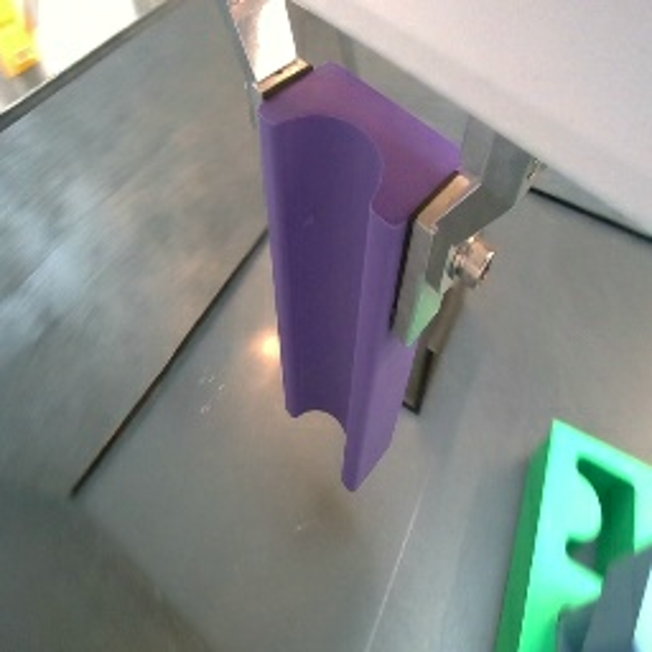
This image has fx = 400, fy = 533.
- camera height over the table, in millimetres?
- 325 millimetres
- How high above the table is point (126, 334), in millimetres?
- 38 millimetres
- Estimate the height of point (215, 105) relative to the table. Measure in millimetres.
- 88 millimetres
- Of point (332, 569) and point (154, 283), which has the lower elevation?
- Point (332, 569)
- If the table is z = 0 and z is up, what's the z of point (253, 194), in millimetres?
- 31 millimetres
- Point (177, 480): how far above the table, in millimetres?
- 0 millimetres
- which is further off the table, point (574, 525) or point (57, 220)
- Point (57, 220)
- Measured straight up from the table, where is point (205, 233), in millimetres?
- 40 millimetres
